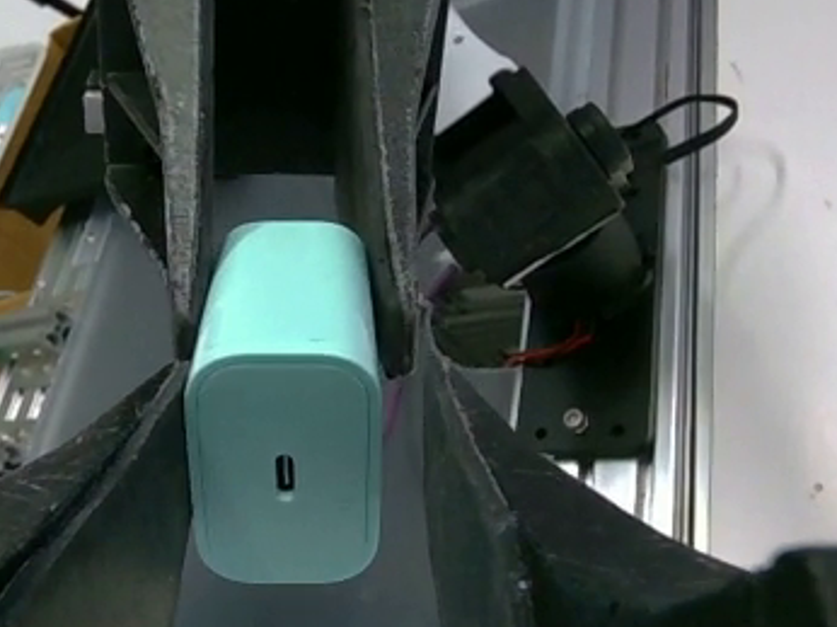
Operator: How much is the width of the teal charger plug located at (284,390) in millimetres? Number only.
Robot: 27
Operator: Longest side of the teal charger plug located at (284,390) — how long in millimetres? Number only.
Robot: 58
Operator: How far is the teal charger plug located at (284,390) from where the picture was taken in millimetres? Number only.
Robot: 128
